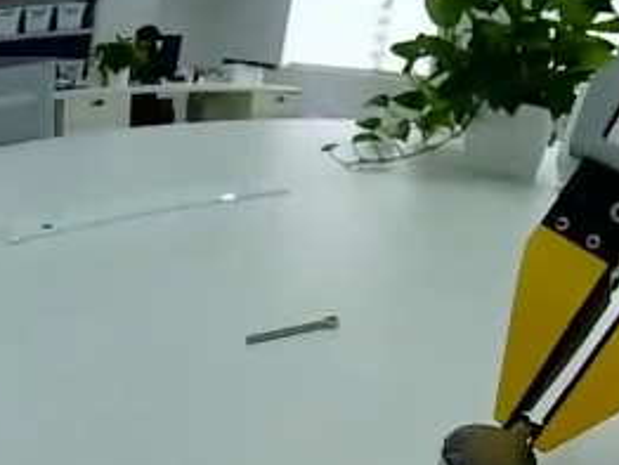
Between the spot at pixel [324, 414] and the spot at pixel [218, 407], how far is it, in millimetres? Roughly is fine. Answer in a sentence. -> In the real scene, the spot at pixel [218, 407] and the spot at pixel [324, 414] are separated by 44 mm, point to point.
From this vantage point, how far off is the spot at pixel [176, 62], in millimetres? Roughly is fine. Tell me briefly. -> The depth of the spot at pixel [176, 62] is 3499 mm.
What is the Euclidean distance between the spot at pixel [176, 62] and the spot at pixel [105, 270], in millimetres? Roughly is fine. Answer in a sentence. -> In the real scene, the spot at pixel [176, 62] and the spot at pixel [105, 270] are separated by 3546 mm, point to point.
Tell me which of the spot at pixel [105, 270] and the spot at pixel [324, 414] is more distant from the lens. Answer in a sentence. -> When the spot at pixel [105, 270] and the spot at pixel [324, 414] are compared by camera distance, the farther is the spot at pixel [105, 270].
